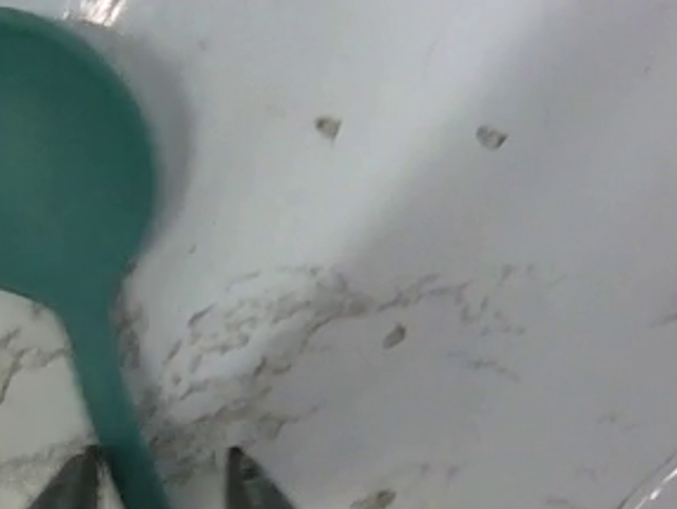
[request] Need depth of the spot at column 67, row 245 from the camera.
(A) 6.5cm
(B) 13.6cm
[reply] B
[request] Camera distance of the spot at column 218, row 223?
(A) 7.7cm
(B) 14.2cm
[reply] B
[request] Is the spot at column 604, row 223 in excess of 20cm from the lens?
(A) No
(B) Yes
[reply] A
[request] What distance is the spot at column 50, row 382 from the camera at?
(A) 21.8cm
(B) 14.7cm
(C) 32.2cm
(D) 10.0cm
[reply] B
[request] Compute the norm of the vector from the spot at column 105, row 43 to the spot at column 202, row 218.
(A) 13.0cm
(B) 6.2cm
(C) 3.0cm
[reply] C
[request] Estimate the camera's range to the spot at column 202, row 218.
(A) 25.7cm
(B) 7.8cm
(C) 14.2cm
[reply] C
